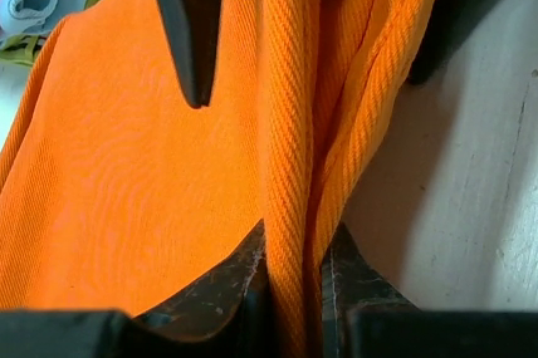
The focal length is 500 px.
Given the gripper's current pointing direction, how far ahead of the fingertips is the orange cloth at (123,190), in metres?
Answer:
roughly 0.051 metres
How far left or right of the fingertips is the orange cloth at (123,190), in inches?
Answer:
left 3.3 inches
